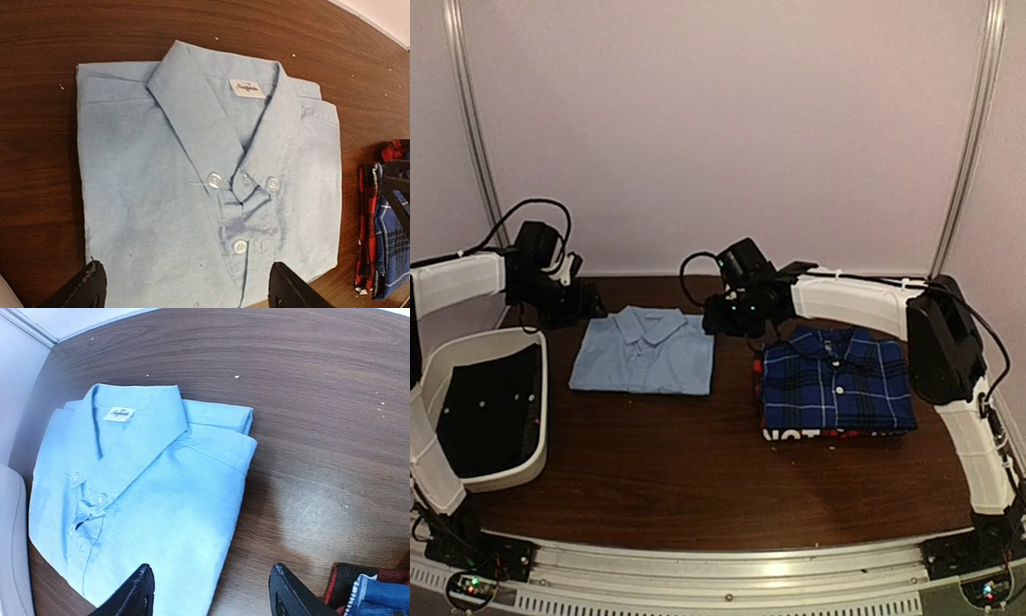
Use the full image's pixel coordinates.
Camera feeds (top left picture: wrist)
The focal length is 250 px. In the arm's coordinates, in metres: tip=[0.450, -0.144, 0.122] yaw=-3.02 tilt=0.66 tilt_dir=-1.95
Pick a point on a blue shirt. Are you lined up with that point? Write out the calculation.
Blue shirt: pixel (208, 185)
Spot straight below the gripper: (146, 236)
Error right in the picture ≈ 0.048 m
Error up in the picture ≈ 0.036 m
Picture right, in the arm's axes = (cos(yaw), sin(yaw)) = (cos(-3.02), sin(-3.02)) = (-0.993, -0.121)
Picture up, in the arm's axes = (-sin(yaw), cos(yaw)) = (0.121, -0.993)
Move = error right × picture right + error up × picture up = 0.048 × (-0.993, -0.121) + 0.036 × (0.121, -0.993) = (-0.043, -0.042) m
New position = tip + move = (0.450, -0.144) + (-0.043, -0.042) = (0.407, -0.186) m
Distance to move = √((-0.043)² + (-0.042)²) = 0.060 m
Lined up (within 0.02 m)? 0.060 ≥ 0.02, so no
